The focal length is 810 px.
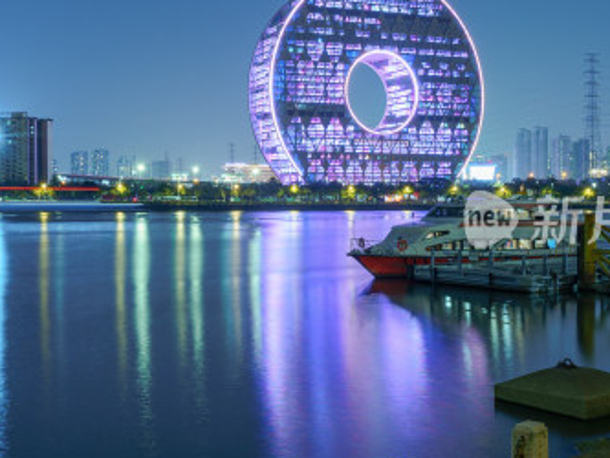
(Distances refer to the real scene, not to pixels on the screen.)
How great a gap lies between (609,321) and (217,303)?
16441mm

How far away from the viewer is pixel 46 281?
46.5 m

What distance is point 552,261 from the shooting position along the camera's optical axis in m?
49.0

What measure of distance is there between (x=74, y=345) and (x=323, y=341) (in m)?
8.93

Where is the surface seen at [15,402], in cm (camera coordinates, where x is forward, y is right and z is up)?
(1944, -720, -437)

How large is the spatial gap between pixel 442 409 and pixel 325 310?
17.5m

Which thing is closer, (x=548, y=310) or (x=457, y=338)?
(x=457, y=338)

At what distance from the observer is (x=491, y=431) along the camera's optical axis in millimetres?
18861

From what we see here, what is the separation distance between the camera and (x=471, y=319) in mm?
35658

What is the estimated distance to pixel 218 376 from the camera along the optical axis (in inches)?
922

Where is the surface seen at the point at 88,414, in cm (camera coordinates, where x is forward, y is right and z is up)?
(1870, -509, -442)

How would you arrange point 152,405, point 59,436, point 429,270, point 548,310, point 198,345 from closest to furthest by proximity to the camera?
point 59,436
point 152,405
point 198,345
point 548,310
point 429,270

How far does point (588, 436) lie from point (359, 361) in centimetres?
944

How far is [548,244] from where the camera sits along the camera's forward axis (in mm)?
50753

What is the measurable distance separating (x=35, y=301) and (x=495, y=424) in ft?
82.9

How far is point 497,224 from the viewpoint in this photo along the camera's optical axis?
162ft

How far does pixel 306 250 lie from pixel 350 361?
162ft

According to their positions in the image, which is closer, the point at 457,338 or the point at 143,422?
the point at 143,422

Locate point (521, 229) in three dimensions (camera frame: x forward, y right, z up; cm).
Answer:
(4981, 1187, -6)

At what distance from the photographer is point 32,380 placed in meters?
21.9

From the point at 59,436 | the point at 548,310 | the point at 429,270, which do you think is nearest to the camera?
the point at 59,436

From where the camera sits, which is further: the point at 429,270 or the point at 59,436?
the point at 429,270

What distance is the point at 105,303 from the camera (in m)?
37.8
